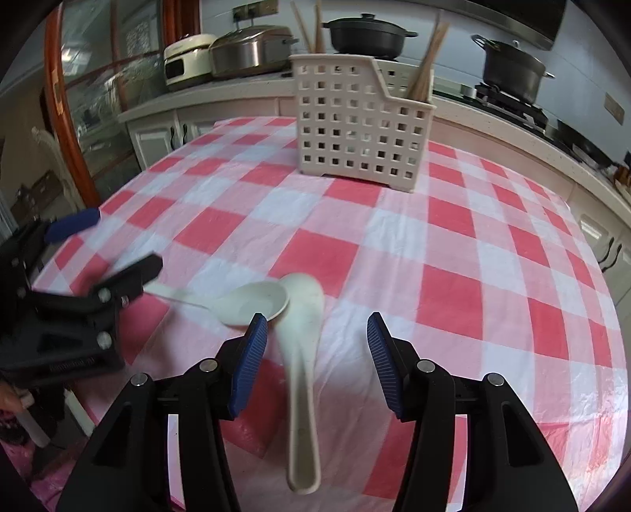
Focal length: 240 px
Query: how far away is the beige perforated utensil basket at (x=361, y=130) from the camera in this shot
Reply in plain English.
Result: The beige perforated utensil basket at (x=361, y=130) sits 22.6 centimetres from the camera.
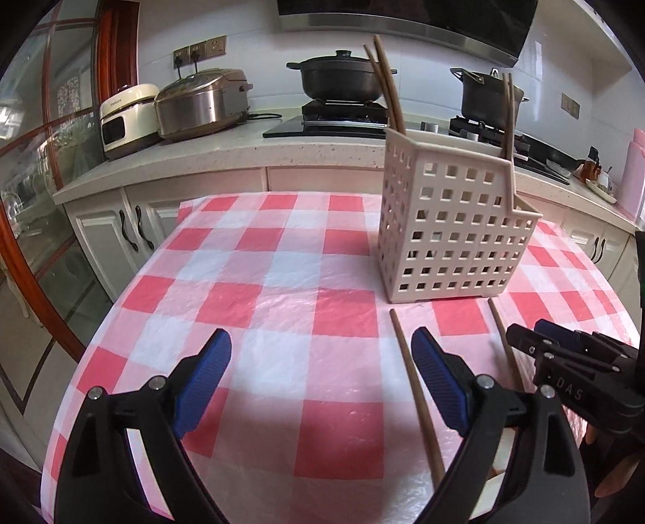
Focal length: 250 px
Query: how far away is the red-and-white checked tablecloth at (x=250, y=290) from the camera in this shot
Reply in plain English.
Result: The red-and-white checked tablecloth at (x=250, y=290) sits 24.7 centimetres from the camera.
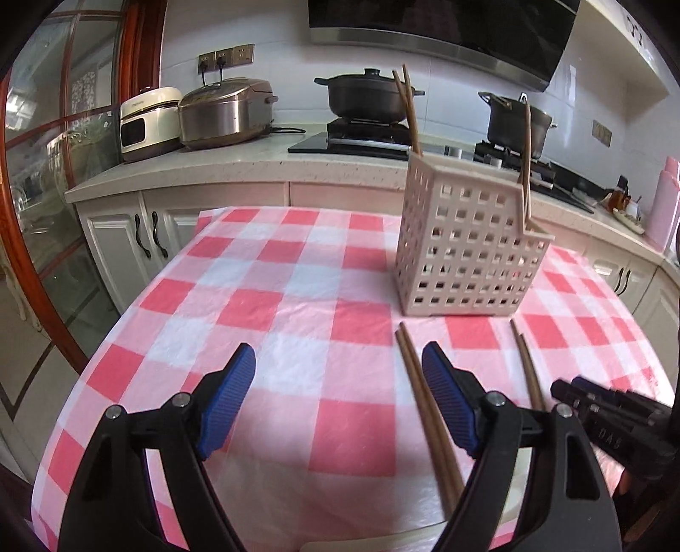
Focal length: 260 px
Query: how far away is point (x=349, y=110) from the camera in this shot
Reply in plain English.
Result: Point (x=349, y=110) sits 55.8 centimetres from the camera.
